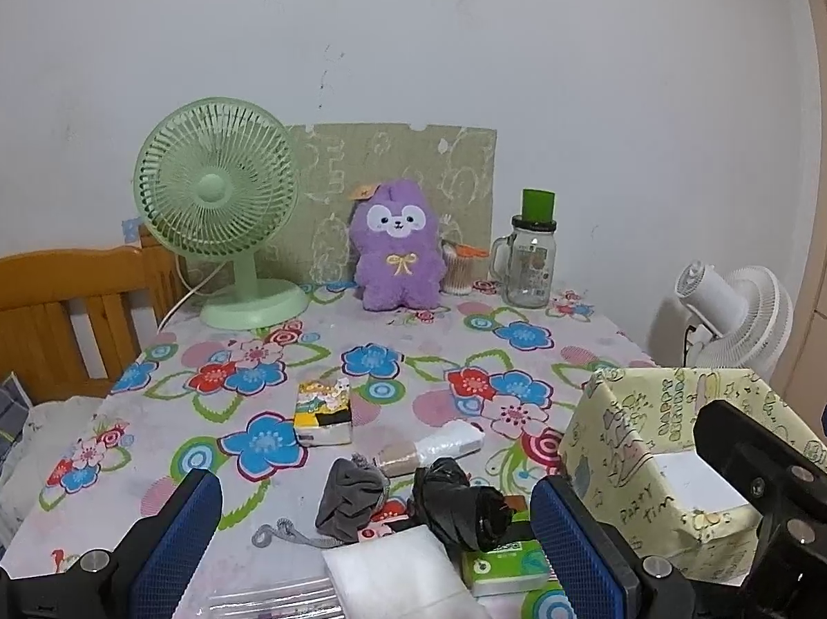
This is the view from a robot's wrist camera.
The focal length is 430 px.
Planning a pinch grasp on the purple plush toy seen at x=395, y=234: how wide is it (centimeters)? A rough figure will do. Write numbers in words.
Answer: thirteen centimetres
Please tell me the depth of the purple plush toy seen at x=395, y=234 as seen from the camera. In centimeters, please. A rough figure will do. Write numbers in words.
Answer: sixty-two centimetres
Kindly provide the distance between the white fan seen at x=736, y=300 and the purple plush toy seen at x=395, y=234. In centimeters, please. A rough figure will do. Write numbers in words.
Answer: seventy centimetres
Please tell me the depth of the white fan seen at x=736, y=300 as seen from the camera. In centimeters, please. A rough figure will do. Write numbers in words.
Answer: sixty-two centimetres
